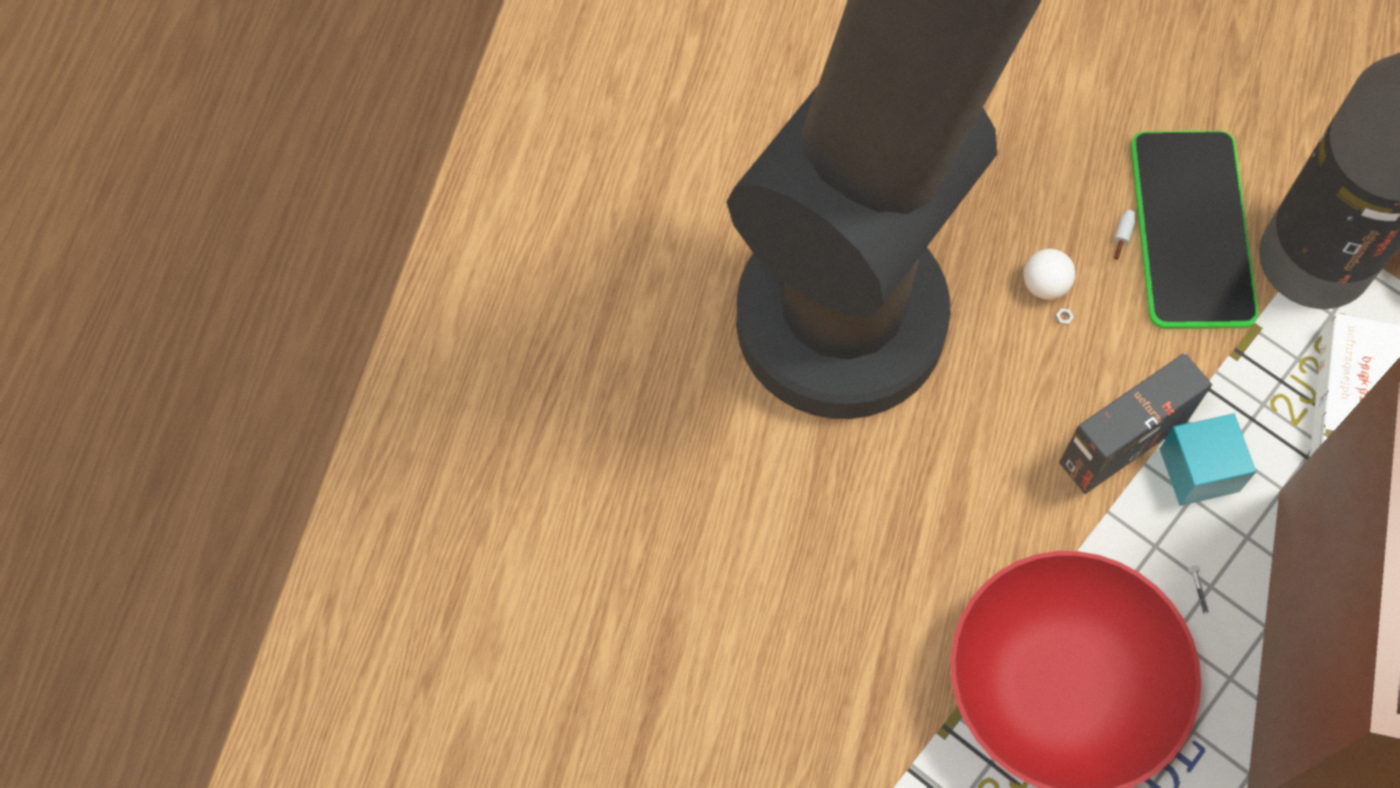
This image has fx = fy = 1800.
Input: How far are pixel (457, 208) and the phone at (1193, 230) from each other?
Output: Straight line: 491 millimetres.
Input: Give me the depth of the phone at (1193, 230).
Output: Approximately 1191 millimetres.
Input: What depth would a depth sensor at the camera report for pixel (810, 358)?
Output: About 1131 millimetres from the camera.
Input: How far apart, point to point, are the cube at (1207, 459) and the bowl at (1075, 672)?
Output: Best guess: 153 millimetres.
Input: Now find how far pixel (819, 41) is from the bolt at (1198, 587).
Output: That's roughly 455 millimetres.
